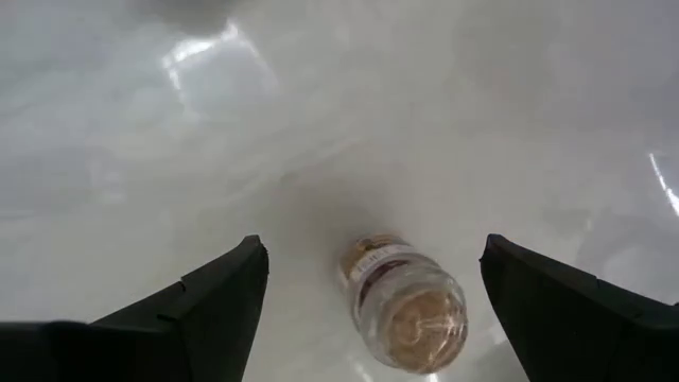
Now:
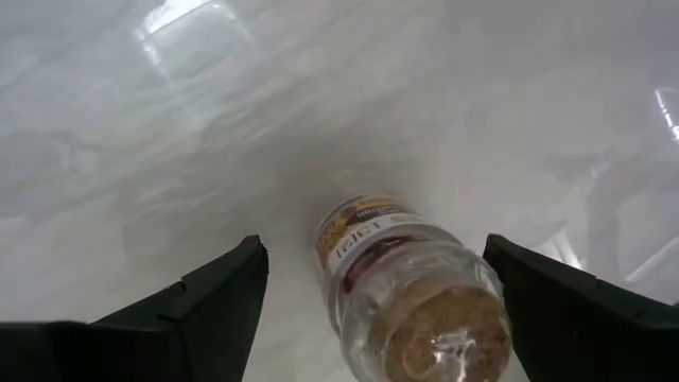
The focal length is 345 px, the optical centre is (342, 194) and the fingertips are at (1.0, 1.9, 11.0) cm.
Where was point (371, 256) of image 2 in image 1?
[380, 272]
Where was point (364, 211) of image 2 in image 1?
[377, 242]
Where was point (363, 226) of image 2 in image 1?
[377, 252]
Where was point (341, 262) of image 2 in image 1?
[361, 275]
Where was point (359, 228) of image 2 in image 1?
[374, 253]
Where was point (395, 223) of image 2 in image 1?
[398, 251]
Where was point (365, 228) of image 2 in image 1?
[378, 253]
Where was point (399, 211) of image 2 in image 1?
[401, 243]
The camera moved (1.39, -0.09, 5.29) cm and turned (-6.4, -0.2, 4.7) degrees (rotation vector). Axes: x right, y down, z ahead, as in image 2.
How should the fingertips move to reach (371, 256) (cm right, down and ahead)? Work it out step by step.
Match in image 1: (380, 272)
Lens distortion: small
Without the rotation = (380, 272) rotated by (6.4, 0.2, -4.7) degrees = (385, 229)
Shift in y = 229 - 256 = -27 px
Pixels from centre = 229 - 194 = 35 px
Depth = (focal length * move down - pixels from centre * move ahead) / shift = (345 * (-0.09) - 35 * 5.29) / (-27) = (-31.05 - 185.15) / (-27) = -216.2 / (-27) = 8.0 cm
Right of the camera = (x - centre x) * depth / focal length = (371 - 342) * 8.0 / 345 = 0.7 cm
Down from the camera = (y - centre y) * depth / focal length = (256 - 194) * 8.0 / 345 = 1.4 cm
From the fingertips = (right, down, depth) - fingertips = (0.7, 1.4, 8.0) - (1.0, 1.9, 11.0) = (-0.3, -0.5, -3.0) cm
Would closing now pinch that exact spot? maybe
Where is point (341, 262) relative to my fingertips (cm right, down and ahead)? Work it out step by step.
Match in image 1: (361, 275)
Lens distortion: small
Without the rotation = (361, 275) rotated by (6.4, 0.2, -4.7) degrees = (367, 233)
Shift in y = 233 - 262 = -29 px
Pixels from centre = 233 - 194 = 39 px
Depth = (focal length * move down - pixels from centre * move ahead) / shift = (345 * (-0.09) - 39 * 5.29) / (-29) = (-31.05 - 206.31) / (-29) = -237.36 / (-29) = 8.2 cm
Right of the camera = (x - centre x) * depth / focal length = (341 - 342) * 8.2 / 345 = 0.0 cm
Down from the camera = (y - centre y) * depth / focal length = (262 - 194) * 8.2 / 345 = 1.6 cm
From the fingertips = (right, down, depth) - fingertips = (0.0, 1.6, 8.2) - (1.0, 1.9, 11.0) = (-1.0, -0.3, -2.8) cm
Would closing now pinch that exact spot? maybe
